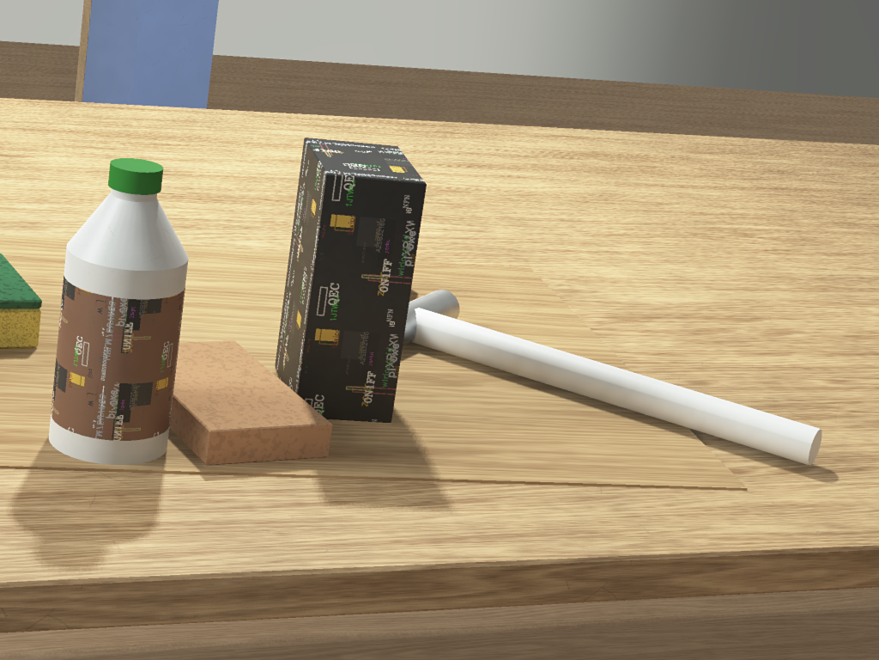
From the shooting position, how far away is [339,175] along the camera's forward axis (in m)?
1.248

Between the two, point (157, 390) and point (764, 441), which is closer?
point (157, 390)

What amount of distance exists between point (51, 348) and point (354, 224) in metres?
0.233

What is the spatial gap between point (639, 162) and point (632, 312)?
1.788ft

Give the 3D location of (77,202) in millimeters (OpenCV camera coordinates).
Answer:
(-297, -105, 1693)

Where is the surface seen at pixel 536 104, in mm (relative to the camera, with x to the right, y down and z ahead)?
(286, -661, 6045)

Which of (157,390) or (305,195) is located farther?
(305,195)

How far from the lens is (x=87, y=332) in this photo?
1.158 m

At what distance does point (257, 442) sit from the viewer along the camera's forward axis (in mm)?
1210

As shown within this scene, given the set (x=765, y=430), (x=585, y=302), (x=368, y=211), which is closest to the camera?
(x=368, y=211)

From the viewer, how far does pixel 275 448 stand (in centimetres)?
121.8

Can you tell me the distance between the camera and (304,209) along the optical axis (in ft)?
4.300

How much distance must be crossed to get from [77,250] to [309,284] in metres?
0.172

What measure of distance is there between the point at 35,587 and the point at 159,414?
181 mm

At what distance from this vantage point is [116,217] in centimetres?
115.1

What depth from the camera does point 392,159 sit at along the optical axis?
1.306 meters

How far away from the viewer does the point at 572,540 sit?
1178 millimetres

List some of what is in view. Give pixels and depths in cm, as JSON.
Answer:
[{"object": "bottle", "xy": [119, 325], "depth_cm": 115.4}, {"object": "box", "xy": [240, 409], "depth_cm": 123.1}]
